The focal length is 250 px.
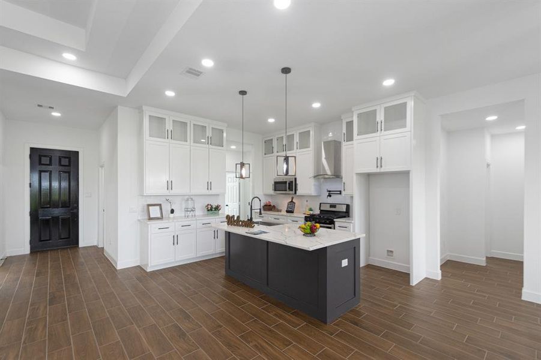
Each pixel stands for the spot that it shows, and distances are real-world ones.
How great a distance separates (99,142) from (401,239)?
7410mm

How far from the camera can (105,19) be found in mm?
2797

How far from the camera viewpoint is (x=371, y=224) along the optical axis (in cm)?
517

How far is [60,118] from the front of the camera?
5.73 m

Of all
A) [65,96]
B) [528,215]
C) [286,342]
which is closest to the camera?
[286,342]

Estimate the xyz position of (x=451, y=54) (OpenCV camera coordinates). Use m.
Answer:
(2.12, -1.47, 2.96)

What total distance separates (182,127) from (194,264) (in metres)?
2.84

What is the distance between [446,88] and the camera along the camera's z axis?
3959mm

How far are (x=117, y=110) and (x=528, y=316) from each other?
6.95m

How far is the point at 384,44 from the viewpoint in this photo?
2760mm

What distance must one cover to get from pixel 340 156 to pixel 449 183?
2457mm

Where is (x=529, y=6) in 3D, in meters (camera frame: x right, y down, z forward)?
(2.26, -1.51, 2.21)

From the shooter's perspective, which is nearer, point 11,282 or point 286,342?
point 286,342

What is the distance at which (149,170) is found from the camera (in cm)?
488

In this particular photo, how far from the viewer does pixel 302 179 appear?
607cm

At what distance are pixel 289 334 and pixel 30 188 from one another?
686cm

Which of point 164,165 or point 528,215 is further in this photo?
point 164,165

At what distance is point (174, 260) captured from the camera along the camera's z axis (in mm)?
4906

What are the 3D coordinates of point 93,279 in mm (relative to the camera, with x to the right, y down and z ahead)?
(-2922, 1655, 4203)

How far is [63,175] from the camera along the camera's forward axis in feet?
21.1

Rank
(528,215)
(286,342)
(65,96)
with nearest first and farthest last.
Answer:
(286,342), (528,215), (65,96)

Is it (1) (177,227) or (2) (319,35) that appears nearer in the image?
(2) (319,35)

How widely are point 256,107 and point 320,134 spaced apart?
1.95 metres
